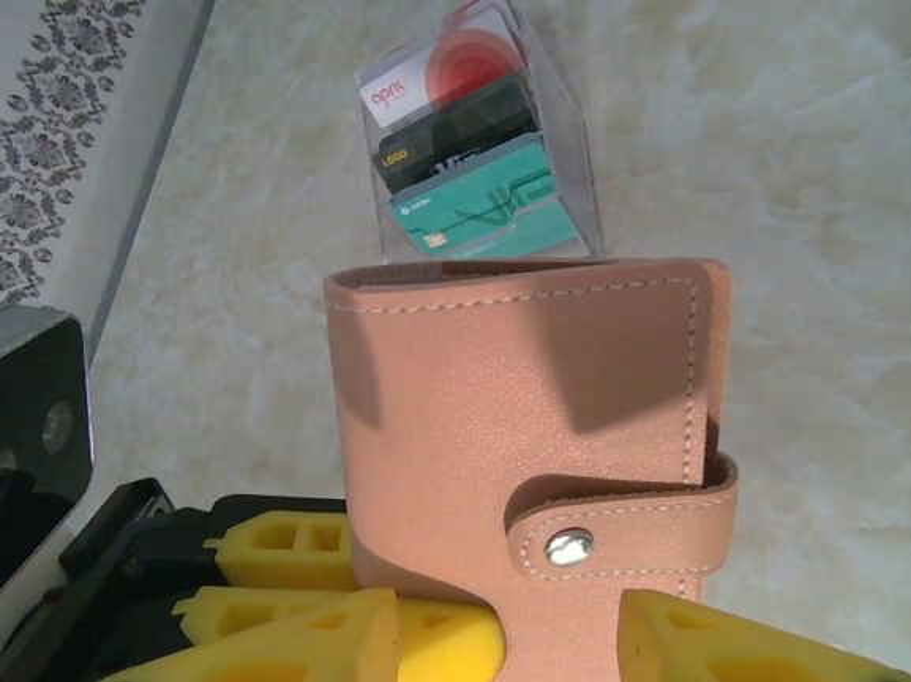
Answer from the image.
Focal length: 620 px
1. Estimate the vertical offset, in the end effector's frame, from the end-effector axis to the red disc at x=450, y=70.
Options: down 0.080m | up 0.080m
up 0.080m
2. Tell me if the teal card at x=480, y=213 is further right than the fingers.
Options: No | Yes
No
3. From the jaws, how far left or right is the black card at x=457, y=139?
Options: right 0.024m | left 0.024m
left 0.024m
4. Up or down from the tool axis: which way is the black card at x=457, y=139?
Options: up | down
up
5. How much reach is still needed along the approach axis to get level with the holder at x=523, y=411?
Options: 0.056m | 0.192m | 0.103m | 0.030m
0.030m
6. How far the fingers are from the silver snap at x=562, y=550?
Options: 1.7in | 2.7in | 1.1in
1.1in
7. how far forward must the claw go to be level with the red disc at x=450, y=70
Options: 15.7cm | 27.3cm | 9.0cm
27.3cm
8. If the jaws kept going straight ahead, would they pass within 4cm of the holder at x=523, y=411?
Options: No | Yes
Yes
